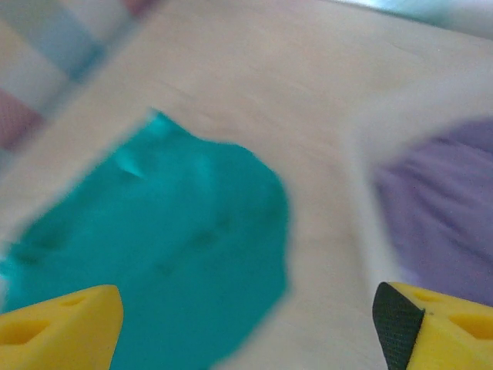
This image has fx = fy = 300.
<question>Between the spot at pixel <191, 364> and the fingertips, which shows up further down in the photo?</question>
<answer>The spot at pixel <191, 364>.</answer>
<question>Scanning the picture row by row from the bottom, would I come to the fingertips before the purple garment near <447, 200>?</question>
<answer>Yes.</answer>
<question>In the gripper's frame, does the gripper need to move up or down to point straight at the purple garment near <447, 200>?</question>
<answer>Down.</answer>
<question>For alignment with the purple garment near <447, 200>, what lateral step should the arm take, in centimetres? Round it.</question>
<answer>Right: 19 centimetres.</answer>
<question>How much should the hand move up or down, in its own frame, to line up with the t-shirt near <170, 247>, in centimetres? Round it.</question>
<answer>Down: 14 centimetres.</answer>
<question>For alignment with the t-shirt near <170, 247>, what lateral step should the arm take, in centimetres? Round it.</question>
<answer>Left: 8 centimetres.</answer>
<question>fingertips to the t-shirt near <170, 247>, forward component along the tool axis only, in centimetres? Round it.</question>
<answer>20 centimetres.</answer>
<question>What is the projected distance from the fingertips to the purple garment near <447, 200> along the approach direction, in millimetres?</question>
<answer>176 millimetres.</answer>
